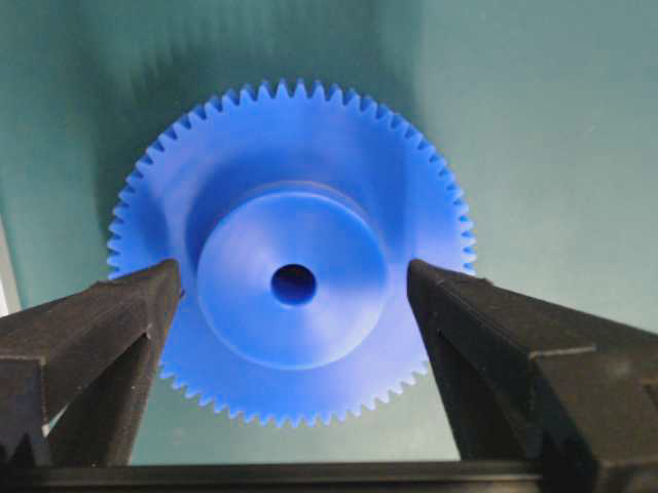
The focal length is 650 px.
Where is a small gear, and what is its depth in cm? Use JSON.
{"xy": [293, 200], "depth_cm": 16.9}
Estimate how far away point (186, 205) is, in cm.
17.6
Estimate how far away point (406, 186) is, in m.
0.18
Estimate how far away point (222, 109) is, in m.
0.17
